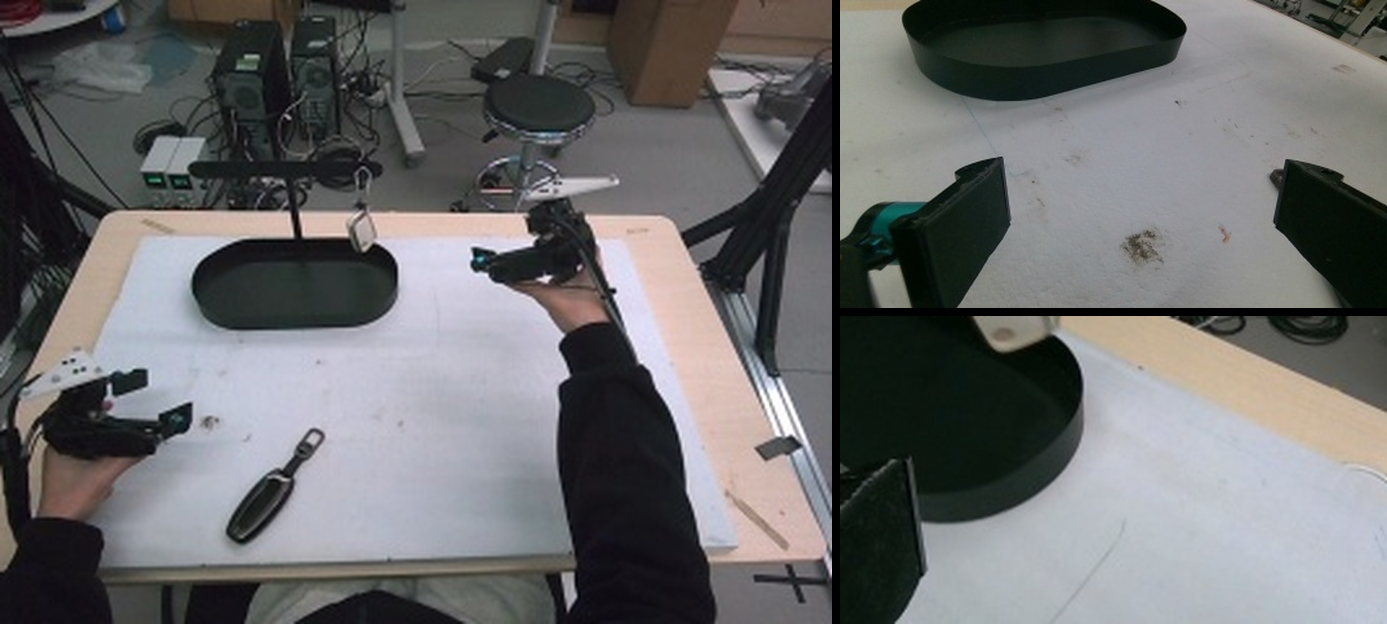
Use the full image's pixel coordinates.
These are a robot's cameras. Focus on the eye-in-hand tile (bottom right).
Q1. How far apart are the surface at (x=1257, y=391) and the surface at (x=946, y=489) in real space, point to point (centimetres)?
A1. 22.7

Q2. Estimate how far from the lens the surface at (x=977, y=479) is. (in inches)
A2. 12.1

